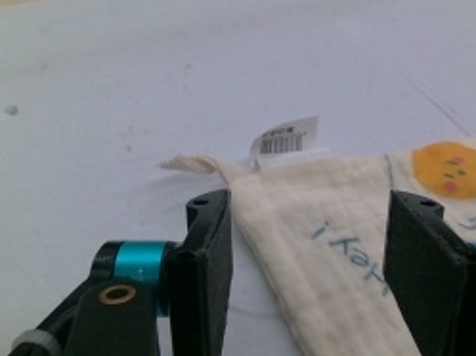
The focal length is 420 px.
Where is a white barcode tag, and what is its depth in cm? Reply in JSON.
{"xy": [291, 138], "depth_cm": 19.1}
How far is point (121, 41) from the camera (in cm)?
22.5
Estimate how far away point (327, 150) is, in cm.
18.9
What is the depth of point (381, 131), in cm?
19.9
